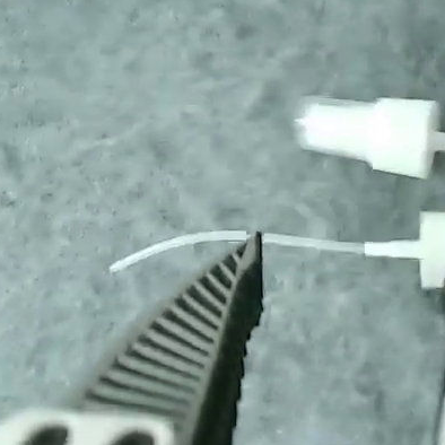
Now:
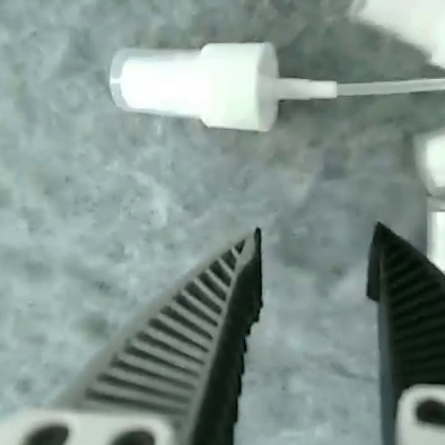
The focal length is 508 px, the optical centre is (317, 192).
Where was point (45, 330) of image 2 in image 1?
hidden
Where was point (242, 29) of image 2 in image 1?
[408, 87]
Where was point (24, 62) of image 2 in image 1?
[220, 107]
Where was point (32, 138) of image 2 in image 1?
[215, 170]
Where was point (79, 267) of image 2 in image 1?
hidden
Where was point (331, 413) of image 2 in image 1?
out of view
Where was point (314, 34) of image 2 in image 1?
out of view
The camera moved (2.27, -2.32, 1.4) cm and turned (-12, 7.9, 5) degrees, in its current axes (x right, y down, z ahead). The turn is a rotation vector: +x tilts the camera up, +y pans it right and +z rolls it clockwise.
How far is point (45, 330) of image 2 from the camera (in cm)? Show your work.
Match in image 1: hidden, so can't triangulate
Depth by eye ≈ 16.8 cm
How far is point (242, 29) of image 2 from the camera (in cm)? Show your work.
Match in image 1: (408, 87)
Lens distortion: small
Corrected for the turn = (408, 87) rotated by (12, -7.9, -5) degrees = (326, -33)
Parallax in x = 326 - 242 = 84 px
Pixels from centre = 326 - 317 = 9 px
Depth = (focal length * move right - pixels from centre * move ahead) / parallax = (508 * 2.27 - 9 * 1.4) / 84 = (1153.16 - 12.6) / 84 = 1140.56 / 84 = 13.6 cm
